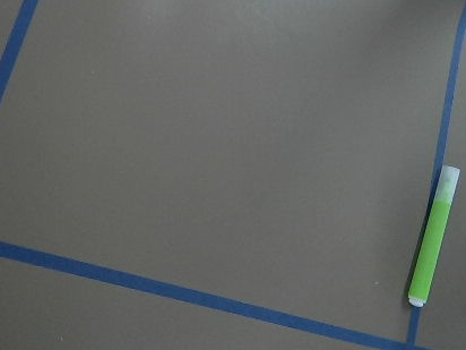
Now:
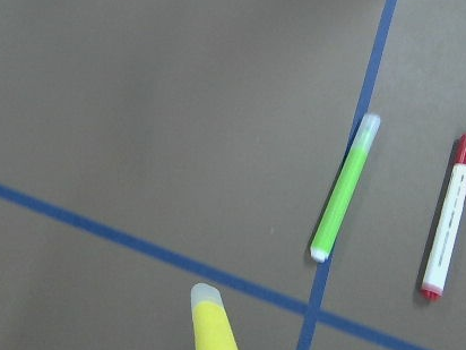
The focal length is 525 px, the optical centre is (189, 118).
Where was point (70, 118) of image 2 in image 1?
[179, 179]
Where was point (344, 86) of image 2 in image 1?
[426, 132]
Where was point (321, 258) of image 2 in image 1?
[419, 305]
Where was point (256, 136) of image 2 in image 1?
[356, 188]
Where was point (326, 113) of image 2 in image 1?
[412, 161]
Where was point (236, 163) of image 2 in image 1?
[341, 218]
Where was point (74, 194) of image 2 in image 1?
[193, 267]
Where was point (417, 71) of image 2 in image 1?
out of view
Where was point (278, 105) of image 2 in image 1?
[374, 155]
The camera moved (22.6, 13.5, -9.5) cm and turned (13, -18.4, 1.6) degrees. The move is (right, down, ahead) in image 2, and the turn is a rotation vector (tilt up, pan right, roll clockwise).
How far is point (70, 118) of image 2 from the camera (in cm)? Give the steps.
In image 1: (179, 179)
Lens distortion: small
With the camera's turn undone = (179, 179) rotated by (-13, 18.4, -1.6) degrees = (362, 310)
Disparity in x = 362 - 70 = 292 px
Pixels from centre = 362 - 189 = 173 px
Depth = (focal length * move right - pixels from centre * move ahead) / disparity = (525 * 22.6 - 173 * (-9.5)) / 292 = (11865 - (-1643.5)) / 292 = 13508.5 / 292 = 46.3 cm
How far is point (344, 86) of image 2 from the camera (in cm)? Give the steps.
In image 1: (426, 132)
Lens distortion: small
With the camera's turn undone = (426, 132) rotated by (-13, 18.4, -1.6) degrees = (691, 263)
Disparity in x = 691 - 344 = 347 px
Pixels from centre = 691 - 189 = 502 px
Depth = (focal length * move right - pixels from centre * move ahead) / disparity = (525 * 22.6 - 502 * (-9.5)) / 347 = (11865 - (-4769)) / 347 = 16634 / 347 = 47.9 cm
